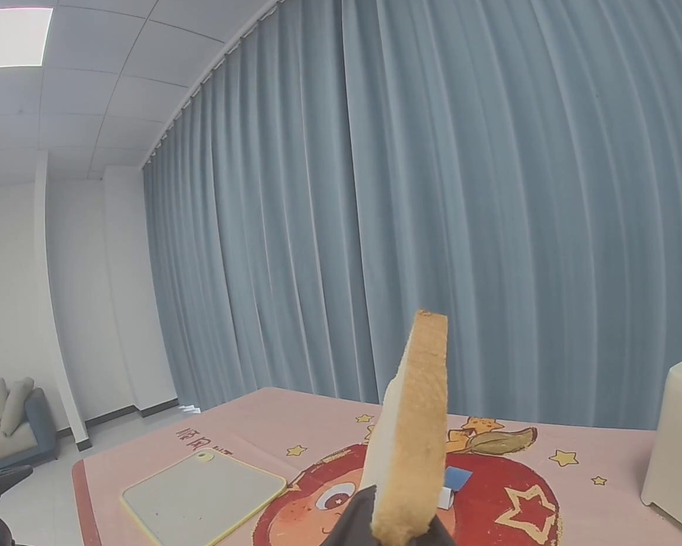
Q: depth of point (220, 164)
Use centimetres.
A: 204.6
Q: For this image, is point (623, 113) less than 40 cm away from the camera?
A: no
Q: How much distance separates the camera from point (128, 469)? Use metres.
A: 0.459
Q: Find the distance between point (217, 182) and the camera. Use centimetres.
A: 208.7
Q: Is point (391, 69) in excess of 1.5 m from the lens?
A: no
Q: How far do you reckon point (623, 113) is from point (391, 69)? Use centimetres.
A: 84.1
